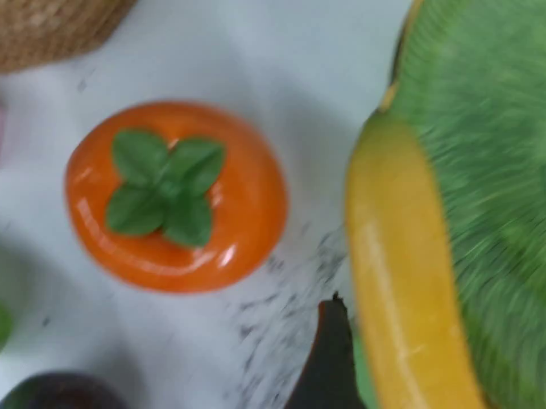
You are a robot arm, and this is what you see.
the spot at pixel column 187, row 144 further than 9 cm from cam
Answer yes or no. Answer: Yes.
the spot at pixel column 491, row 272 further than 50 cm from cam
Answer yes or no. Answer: No.
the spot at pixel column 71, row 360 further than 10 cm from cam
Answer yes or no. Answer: Yes.
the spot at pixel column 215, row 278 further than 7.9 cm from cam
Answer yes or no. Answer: Yes.
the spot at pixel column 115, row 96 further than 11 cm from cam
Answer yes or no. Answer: Yes.
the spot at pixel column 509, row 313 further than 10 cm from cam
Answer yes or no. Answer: Yes.
